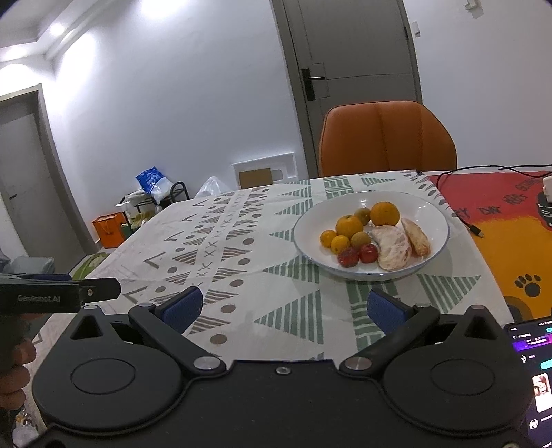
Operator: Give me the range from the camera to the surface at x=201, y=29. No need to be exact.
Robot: 140 cm.
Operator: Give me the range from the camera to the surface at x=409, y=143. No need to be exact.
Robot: 77 cm.
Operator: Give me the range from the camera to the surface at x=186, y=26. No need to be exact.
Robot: 139 cm.
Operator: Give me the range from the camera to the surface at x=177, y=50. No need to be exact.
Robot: 149 cm.
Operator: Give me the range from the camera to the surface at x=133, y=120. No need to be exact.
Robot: 180 cm.
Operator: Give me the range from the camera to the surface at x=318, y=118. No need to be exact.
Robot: 164 cm.
